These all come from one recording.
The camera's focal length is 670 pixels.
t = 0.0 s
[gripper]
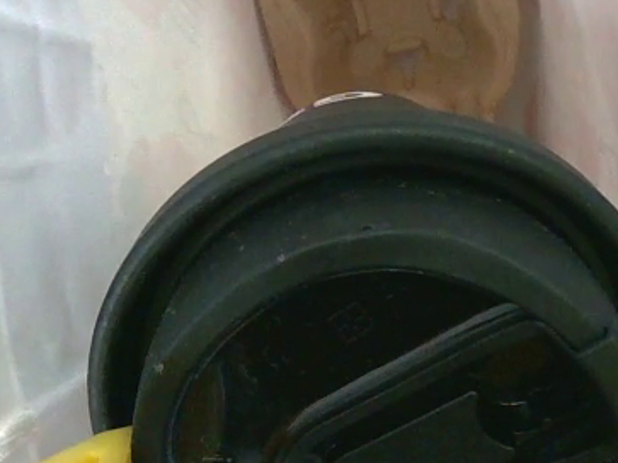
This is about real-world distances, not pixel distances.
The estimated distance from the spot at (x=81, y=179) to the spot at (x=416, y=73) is 194 millimetres.
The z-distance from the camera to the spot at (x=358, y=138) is 85 millimetres.
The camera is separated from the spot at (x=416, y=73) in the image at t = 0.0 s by 306 millimetres.
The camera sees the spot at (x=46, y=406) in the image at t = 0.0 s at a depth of 131 millimetres.
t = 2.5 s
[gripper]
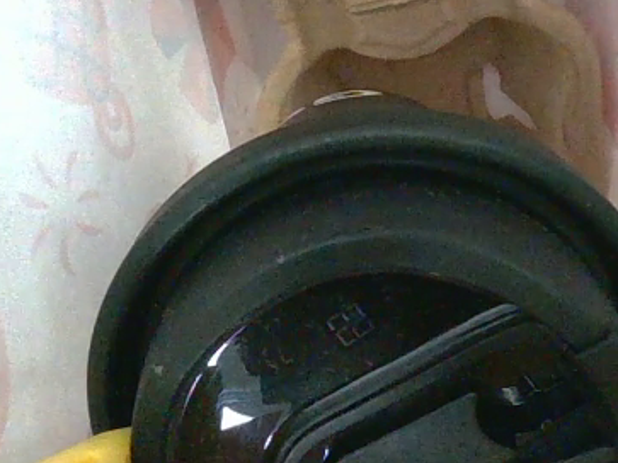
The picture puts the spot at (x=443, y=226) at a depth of 75 millimetres.
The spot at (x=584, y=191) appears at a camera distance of 82 millimetres.
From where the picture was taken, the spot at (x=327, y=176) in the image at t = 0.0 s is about 88 millimetres away.
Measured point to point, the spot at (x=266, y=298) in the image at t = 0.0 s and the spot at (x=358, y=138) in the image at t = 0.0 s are 23 millimetres apart.
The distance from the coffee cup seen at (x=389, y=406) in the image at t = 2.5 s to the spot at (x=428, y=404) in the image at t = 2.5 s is 5 millimetres.
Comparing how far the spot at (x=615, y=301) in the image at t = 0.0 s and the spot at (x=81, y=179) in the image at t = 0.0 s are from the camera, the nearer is the spot at (x=615, y=301) in the image at t = 0.0 s.
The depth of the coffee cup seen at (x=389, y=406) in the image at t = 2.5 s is 78 millimetres.
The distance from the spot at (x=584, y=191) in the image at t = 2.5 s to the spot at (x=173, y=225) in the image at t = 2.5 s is 53 millimetres.
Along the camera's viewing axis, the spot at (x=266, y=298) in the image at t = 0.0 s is 78 millimetres out.
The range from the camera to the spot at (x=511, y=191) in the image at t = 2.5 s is 82 millimetres.
